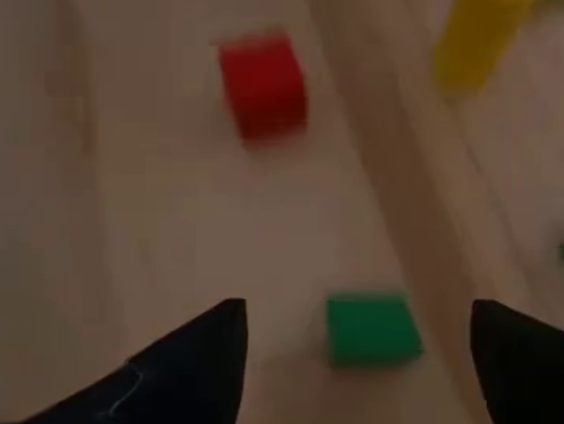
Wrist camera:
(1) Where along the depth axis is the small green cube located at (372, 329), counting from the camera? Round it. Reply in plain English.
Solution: The distance from the camera to the small green cube located at (372, 329) is 17 cm.
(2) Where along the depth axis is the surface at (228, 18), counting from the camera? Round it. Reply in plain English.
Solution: The distance from the camera to the surface at (228, 18) is 25 cm.
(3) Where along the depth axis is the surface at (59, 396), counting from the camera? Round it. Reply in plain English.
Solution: The distance from the camera to the surface at (59, 396) is 19 cm.
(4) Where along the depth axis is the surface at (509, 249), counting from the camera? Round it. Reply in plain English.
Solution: The distance from the camera to the surface at (509, 249) is 20 cm.
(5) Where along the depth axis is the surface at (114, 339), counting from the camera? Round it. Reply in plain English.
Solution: The distance from the camera to the surface at (114, 339) is 19 cm.
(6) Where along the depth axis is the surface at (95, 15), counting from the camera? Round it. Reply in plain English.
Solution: The distance from the camera to the surface at (95, 15) is 26 cm.
